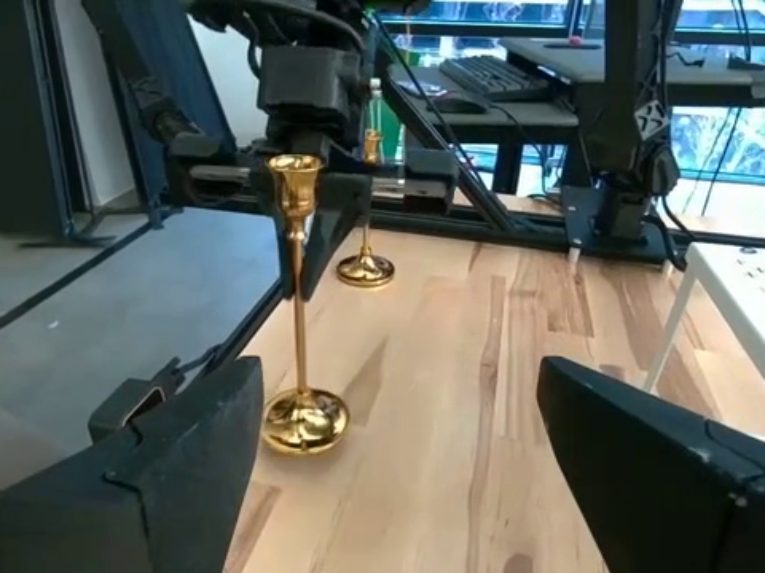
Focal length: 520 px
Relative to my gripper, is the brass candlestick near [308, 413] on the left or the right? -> left
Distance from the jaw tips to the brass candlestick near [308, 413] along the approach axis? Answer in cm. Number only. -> 22.8
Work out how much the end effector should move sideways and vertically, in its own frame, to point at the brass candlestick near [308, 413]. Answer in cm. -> 5.0 to the left, then 16.5 down
